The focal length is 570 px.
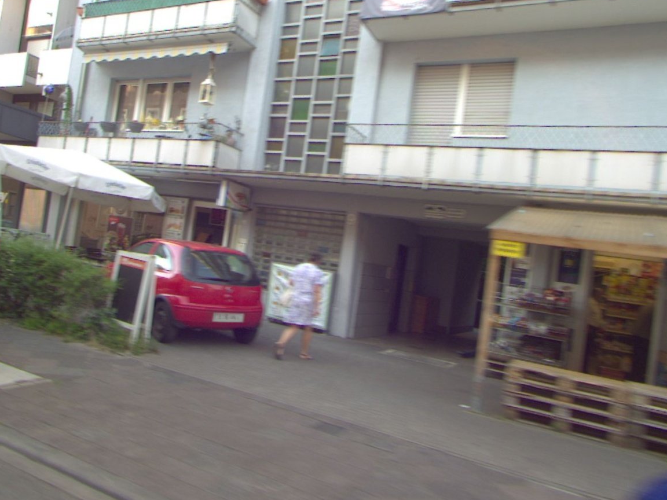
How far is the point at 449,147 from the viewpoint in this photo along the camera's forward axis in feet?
30.4

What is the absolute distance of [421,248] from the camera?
14.9m

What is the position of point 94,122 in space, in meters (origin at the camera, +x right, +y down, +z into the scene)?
(-6.14, -3.16, 14.08)

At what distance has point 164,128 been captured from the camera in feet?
43.2

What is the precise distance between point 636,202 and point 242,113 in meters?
7.55

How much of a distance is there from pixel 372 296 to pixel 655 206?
5.48m

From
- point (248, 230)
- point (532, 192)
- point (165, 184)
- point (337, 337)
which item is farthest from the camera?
point (165, 184)

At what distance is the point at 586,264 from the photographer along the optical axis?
9.66 meters

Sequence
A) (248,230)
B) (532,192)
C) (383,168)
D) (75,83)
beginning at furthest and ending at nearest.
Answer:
1. (75,83)
2. (248,230)
3. (383,168)
4. (532,192)

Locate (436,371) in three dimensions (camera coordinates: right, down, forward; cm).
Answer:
(156, 180, 906)

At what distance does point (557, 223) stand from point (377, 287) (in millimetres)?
5312

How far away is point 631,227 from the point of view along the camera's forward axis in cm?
762

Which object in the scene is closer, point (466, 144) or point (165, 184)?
point (466, 144)

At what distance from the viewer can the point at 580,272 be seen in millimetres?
9667

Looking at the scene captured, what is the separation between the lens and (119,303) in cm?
725

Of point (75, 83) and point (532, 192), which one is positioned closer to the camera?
point (532, 192)

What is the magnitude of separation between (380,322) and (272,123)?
4791mm

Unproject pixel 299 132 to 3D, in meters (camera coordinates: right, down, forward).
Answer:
(-0.78, -2.54, 12.83)

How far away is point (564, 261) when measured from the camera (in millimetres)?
9800

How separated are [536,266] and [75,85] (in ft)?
39.1

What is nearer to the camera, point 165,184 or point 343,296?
point 343,296

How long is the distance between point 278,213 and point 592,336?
644cm

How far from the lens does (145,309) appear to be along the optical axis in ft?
23.4
